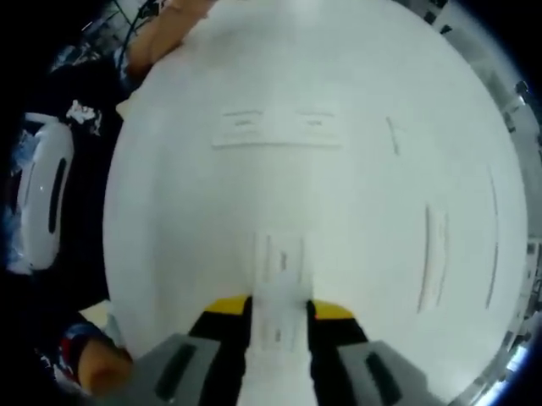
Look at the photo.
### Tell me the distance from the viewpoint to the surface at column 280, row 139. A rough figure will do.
The camera is separated from the surface at column 280, row 139 by 13 cm.

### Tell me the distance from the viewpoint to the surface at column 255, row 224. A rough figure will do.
The camera is separated from the surface at column 255, row 224 by 13 cm.

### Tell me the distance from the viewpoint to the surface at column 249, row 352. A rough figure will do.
The camera is separated from the surface at column 249, row 352 by 12 cm.

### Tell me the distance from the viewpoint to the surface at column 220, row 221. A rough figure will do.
The camera is separated from the surface at column 220, row 221 by 13 cm.

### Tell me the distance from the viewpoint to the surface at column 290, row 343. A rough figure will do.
The camera is separated from the surface at column 290, row 343 by 12 cm.

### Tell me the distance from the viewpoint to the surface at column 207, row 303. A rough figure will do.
The camera is separated from the surface at column 207, row 303 by 12 cm.

